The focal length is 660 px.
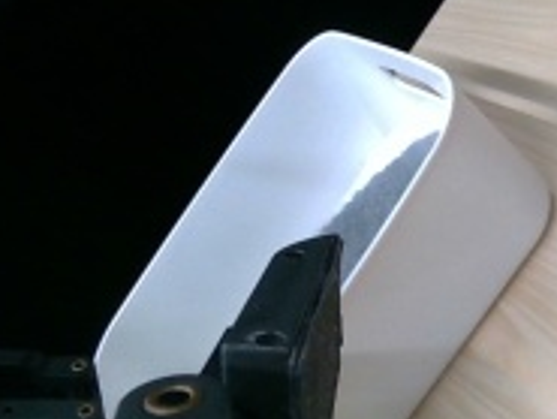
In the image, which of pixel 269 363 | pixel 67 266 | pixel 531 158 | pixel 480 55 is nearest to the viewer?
pixel 269 363

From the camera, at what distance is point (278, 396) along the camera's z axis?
0.073 meters

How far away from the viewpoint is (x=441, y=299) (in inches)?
11.80

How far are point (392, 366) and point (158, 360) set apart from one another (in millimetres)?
213

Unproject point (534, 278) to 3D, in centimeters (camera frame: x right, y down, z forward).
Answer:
(12.8, 3.5, 31.2)

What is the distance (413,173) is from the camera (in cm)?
43.4

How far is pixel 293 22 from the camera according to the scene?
104.6 centimetres

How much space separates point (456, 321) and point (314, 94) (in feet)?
0.644

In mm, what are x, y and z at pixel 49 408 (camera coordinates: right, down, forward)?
(-73, 65, 227)

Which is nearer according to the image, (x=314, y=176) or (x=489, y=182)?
(x=489, y=182)

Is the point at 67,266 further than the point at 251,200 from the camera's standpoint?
Yes

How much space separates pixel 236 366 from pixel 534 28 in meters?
0.403

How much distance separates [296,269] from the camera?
0.093 m

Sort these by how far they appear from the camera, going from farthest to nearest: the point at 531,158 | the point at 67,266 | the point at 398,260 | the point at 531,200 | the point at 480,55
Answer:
the point at 67,266 > the point at 480,55 > the point at 531,158 > the point at 531,200 > the point at 398,260

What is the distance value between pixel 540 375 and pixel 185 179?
856 mm

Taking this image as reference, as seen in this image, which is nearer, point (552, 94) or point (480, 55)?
point (552, 94)

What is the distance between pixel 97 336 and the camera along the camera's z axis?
111.7cm

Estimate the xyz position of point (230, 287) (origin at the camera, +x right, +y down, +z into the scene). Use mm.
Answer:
(-32, 55, 472)

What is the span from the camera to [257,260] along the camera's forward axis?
1.551ft

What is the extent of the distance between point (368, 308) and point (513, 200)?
8.8 cm

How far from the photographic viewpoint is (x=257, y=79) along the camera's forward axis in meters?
1.064

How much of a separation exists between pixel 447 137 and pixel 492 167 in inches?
1.31

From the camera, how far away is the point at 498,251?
0.304 m
